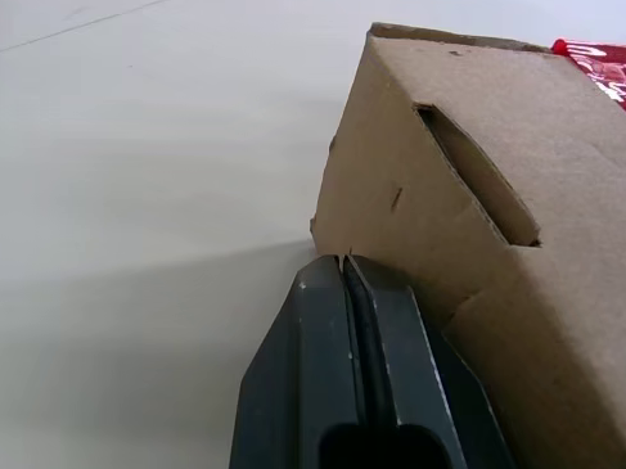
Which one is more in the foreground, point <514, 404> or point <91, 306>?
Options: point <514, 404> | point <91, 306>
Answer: point <514, 404>
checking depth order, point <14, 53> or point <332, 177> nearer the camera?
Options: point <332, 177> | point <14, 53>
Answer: point <332, 177>
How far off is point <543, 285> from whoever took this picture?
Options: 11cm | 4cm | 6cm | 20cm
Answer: 6cm
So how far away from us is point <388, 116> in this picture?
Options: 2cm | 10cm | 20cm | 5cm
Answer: 10cm
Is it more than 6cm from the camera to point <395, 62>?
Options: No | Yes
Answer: Yes
